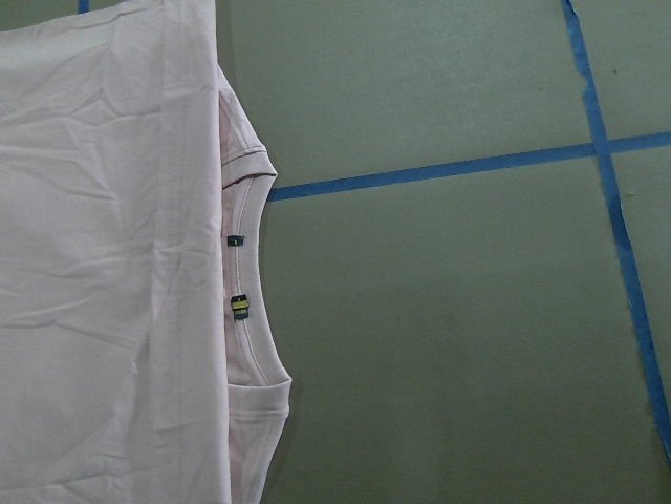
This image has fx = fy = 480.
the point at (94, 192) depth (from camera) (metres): 0.388
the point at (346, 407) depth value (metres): 0.338
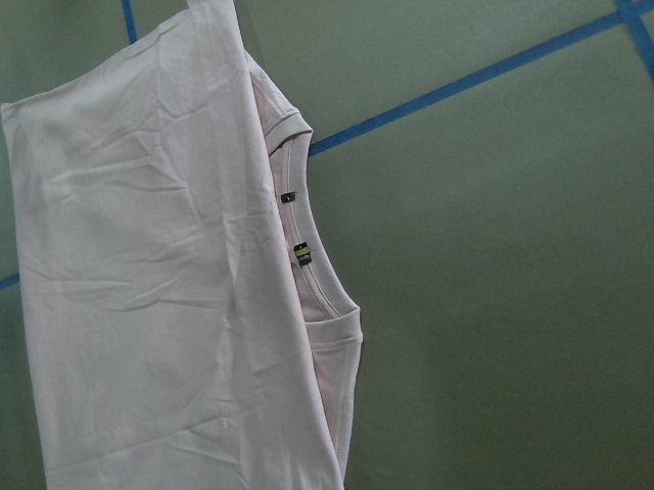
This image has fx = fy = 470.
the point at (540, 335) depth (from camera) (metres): 0.316
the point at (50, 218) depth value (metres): 0.490
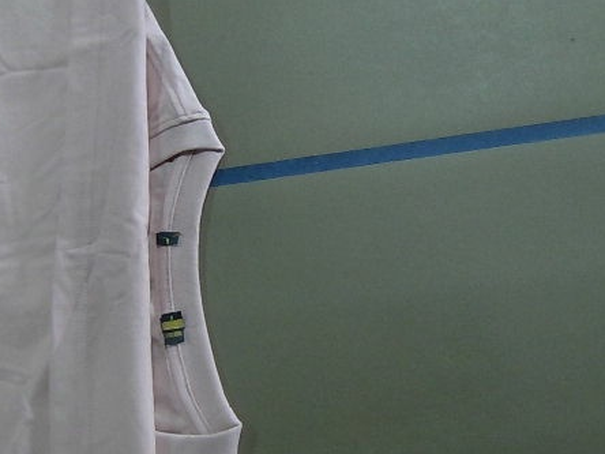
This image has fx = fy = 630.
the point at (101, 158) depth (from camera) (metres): 0.375
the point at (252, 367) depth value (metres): 0.340
